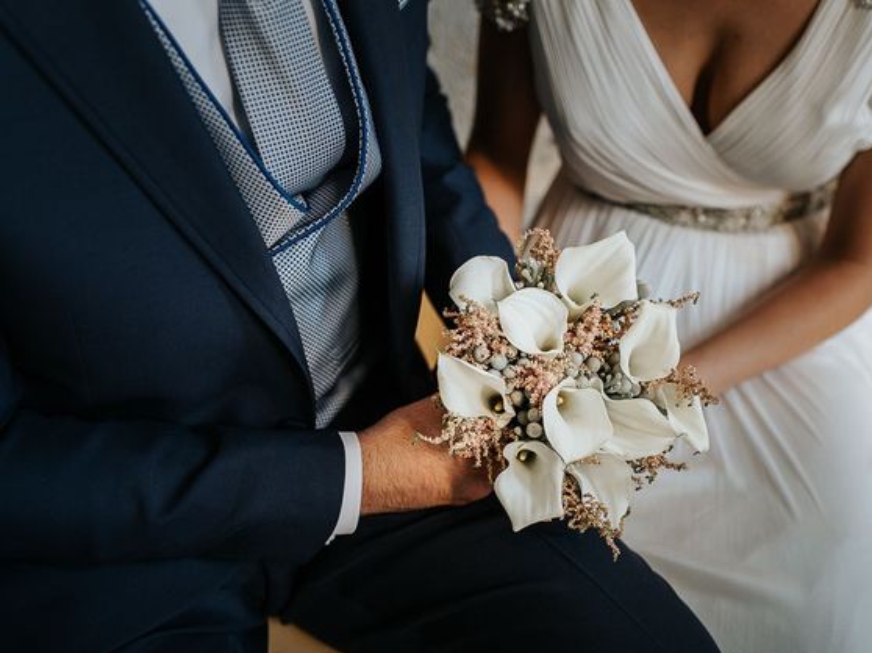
From the camera's viewpoint, the closer of the bridal bouquet and the embroidered belt is the bridal bouquet.
The white calla lily located at (530, 483) has a depth from the camera of 1.19 metres.
The estimated distance from the surface at (428, 539) to the white calla lily located at (530, 483) is 0.20 metres.
Checking the surface at (574, 597) against the surface at (575, 108), the farther from the camera turns out to be the surface at (575, 108).
The distance of the embroidered belt located at (736, 216) from the bridal bouquet located at (566, 380) is about 0.54 metres.
Along the camera's viewing axis, the surface at (428, 539) is 1.36 metres out.
